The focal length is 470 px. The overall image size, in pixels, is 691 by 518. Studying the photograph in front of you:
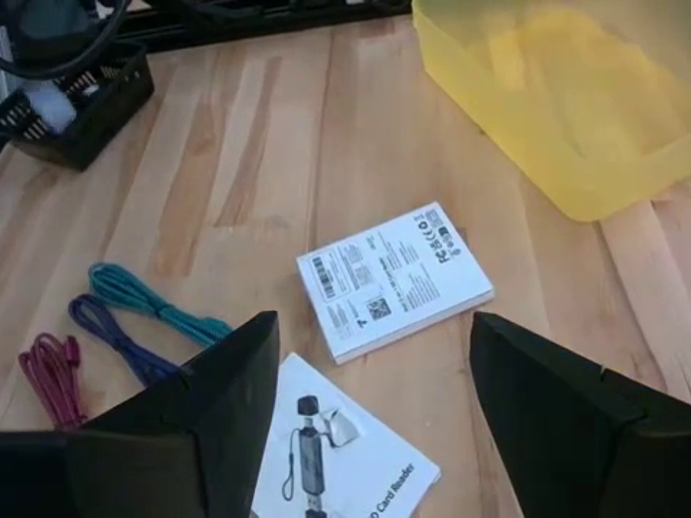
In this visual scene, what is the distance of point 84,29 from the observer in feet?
1.188

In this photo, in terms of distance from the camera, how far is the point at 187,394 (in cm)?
6.7

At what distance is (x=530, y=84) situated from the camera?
16.84 inches

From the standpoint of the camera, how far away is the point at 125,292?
365 millimetres

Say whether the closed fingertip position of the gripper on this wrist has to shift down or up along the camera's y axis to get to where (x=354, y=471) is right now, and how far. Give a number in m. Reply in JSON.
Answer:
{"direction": "down", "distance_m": 0.101}

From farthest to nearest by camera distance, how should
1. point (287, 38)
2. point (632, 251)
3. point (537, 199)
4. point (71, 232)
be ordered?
1. point (287, 38)
2. point (71, 232)
3. point (537, 199)
4. point (632, 251)

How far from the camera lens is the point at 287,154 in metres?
0.434

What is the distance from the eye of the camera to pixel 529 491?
88mm

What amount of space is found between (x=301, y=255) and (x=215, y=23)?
0.343 metres

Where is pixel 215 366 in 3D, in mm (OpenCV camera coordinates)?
(-21, 17, 76)

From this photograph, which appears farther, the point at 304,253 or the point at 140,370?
the point at 304,253

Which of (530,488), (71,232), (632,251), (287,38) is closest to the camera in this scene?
(530,488)

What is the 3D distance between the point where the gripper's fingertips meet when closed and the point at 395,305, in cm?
20.7

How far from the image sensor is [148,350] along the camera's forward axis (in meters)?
0.345

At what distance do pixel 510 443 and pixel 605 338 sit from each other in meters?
0.239

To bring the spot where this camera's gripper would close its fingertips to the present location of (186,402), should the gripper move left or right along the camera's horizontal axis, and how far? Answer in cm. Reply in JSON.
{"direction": "left", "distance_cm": 3.1}

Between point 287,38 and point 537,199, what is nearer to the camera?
point 537,199

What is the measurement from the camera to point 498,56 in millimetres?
454

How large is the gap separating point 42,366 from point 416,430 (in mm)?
273

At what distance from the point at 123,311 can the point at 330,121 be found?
0.821ft

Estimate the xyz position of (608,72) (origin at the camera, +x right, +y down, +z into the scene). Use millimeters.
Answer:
(235, -167, 418)

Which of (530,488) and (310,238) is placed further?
(310,238)

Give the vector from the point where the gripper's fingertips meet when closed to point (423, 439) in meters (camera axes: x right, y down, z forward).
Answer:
(0.038, 0.090, 0.171)

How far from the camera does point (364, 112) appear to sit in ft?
1.467

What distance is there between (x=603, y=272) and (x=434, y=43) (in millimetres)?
243

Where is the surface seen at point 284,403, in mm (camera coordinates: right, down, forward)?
(-38, 89, 290)

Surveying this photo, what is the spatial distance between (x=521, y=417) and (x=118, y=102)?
0.516m
